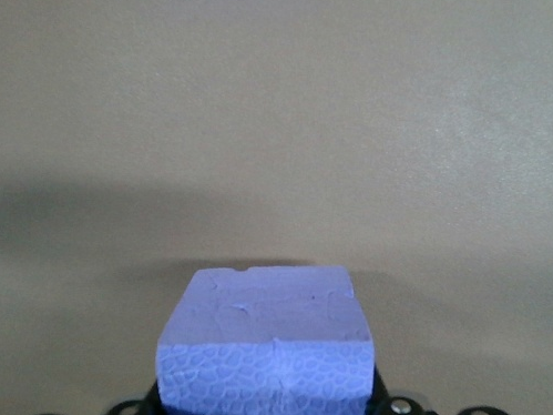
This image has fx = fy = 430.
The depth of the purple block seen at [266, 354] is 0.111 metres.
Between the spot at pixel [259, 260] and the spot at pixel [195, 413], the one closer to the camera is the spot at pixel [195, 413].
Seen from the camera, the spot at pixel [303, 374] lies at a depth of 0.112 metres.
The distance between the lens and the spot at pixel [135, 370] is 0.203 metres.
